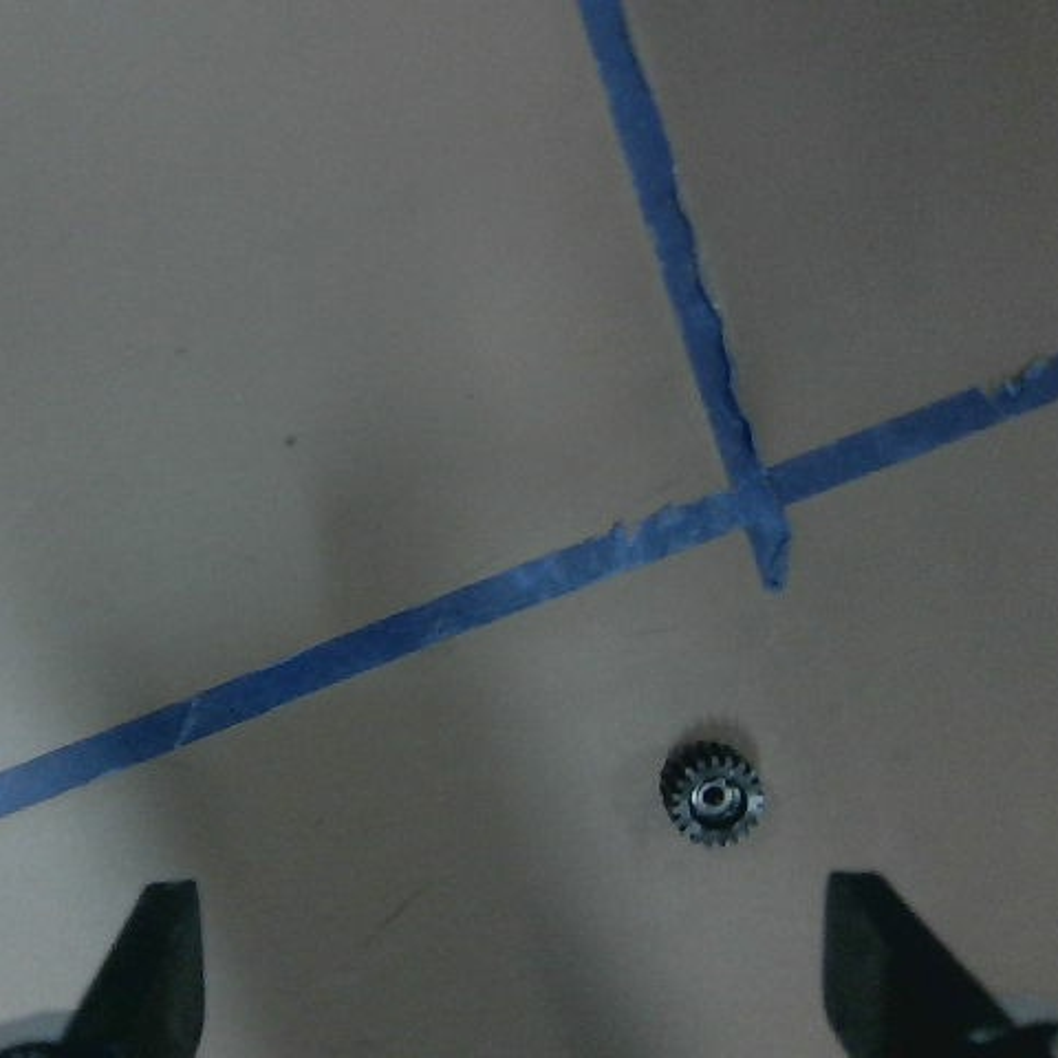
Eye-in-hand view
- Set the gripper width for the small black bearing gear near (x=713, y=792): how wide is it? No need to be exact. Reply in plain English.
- A gripper closing on the small black bearing gear near (x=713, y=792) needs an opening of about 1 inch.
